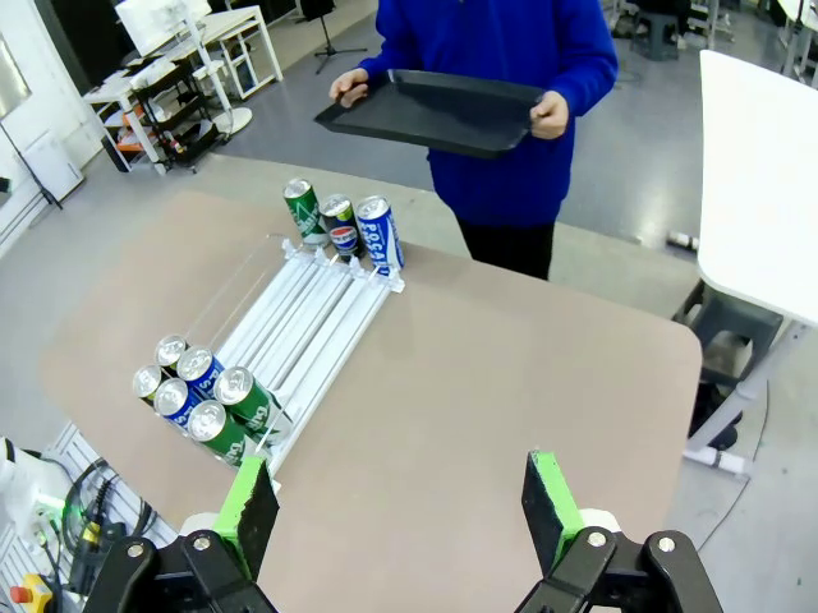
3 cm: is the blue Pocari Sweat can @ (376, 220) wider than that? Yes.
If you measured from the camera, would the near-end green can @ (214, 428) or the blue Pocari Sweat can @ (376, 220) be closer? The near-end green can.
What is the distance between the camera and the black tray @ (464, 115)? Roughly 70.7 cm.
